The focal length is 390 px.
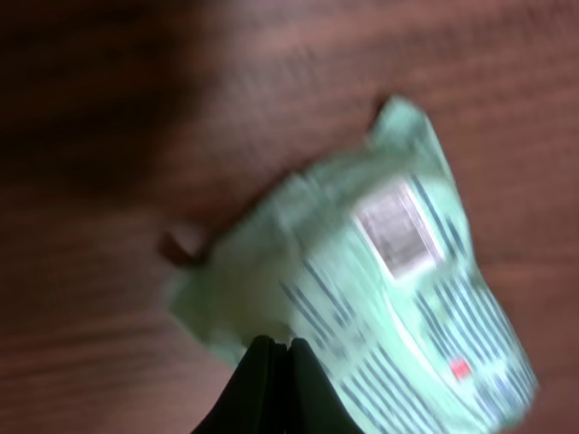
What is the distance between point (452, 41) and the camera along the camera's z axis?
0.327 ft

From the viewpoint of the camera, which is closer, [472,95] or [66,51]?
[66,51]

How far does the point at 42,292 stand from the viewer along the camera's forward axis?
102 mm

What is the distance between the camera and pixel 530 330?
0.17 m

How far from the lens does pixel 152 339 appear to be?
0.388 ft

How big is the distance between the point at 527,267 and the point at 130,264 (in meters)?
0.14

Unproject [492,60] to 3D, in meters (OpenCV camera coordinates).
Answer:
(0.054, -0.042, 0.105)

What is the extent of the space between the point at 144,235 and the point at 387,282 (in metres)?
0.07

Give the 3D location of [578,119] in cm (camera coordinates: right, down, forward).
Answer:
(8.9, -3.0, 12.1)

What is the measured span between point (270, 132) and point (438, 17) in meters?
0.05

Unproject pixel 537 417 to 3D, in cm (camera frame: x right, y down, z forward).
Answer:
(13.0, 10.5, 20.6)

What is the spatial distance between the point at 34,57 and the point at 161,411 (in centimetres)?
11.5

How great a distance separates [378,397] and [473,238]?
6.1 centimetres

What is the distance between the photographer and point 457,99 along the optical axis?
0.11m

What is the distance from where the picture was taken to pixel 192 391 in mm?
133

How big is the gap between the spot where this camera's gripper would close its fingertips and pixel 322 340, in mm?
14

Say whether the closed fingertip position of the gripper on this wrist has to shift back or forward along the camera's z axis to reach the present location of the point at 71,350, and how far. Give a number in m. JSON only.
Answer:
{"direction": "forward", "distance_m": 0.018}

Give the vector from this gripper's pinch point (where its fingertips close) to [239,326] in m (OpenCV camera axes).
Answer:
(-0.009, -0.007, 0.001)

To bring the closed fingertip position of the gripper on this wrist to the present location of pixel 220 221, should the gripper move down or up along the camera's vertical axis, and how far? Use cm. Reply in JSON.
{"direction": "up", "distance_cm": 3.3}

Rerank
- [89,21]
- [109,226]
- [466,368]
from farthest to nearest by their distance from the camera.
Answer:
[466,368]
[109,226]
[89,21]

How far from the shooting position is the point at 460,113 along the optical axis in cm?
11.0

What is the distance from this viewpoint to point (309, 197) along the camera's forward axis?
99mm

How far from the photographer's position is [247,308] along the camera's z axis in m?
0.10

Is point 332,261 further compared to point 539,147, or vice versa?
point 539,147

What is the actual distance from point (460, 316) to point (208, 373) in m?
0.08

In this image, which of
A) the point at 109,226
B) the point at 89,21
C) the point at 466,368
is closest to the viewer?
the point at 89,21

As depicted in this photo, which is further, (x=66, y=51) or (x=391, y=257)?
(x=391, y=257)
